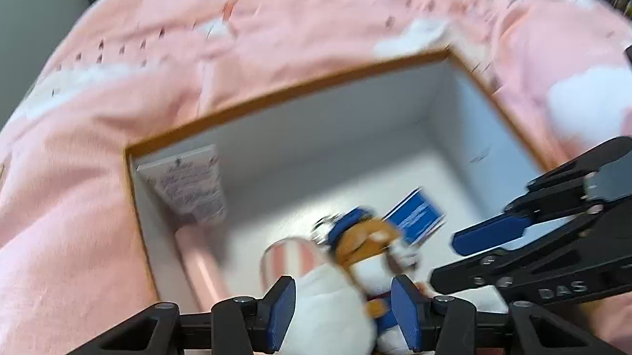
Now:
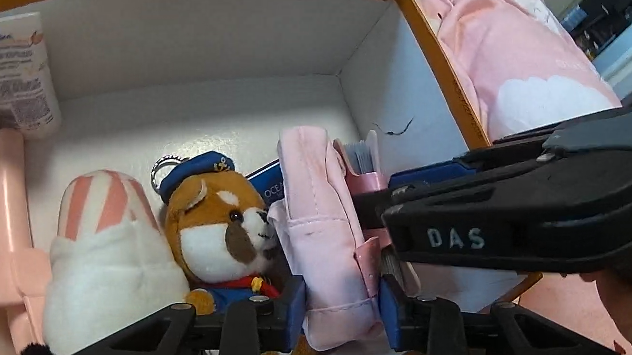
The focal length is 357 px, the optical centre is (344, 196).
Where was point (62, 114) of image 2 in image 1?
[225, 205]
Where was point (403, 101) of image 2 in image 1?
[477, 136]
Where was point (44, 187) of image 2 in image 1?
[229, 259]
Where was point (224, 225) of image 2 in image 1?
[380, 255]
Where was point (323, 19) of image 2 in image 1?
[402, 91]
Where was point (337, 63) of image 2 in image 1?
[420, 115]
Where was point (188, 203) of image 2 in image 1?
[352, 247]
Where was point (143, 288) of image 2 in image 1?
[341, 304]
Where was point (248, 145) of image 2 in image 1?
[374, 196]
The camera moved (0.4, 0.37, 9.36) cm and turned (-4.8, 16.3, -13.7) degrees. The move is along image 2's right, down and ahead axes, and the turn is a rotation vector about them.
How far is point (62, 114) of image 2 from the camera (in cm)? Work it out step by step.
Same point in image 1: (225, 205)
Lens distortion: too large to triangulate
Depth ≈ 19.1 cm
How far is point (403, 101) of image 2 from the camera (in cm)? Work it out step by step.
Same point in image 1: (477, 136)
Lens distortion: too large to triangulate
Depth ≈ 25.1 cm
